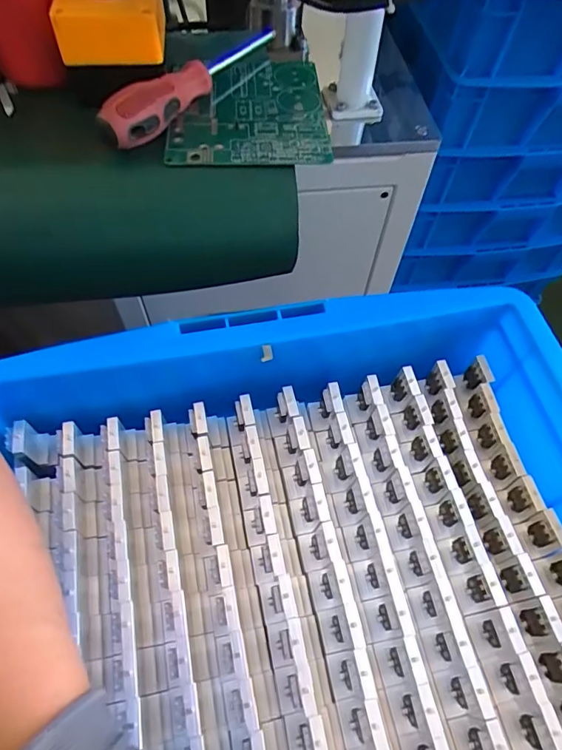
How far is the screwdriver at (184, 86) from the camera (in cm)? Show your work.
Opposite edges: (107, 137), (271, 28)
True span parallel to the image plane ≈ 15.2 cm
Span in the image = √((271 - 107)² + (137 - 28)²) = 197 px
Focal length ≈ 480 px
Depth = focal length · true span / span in the image = 480 · 15.2 / 197 = 37.0 cm
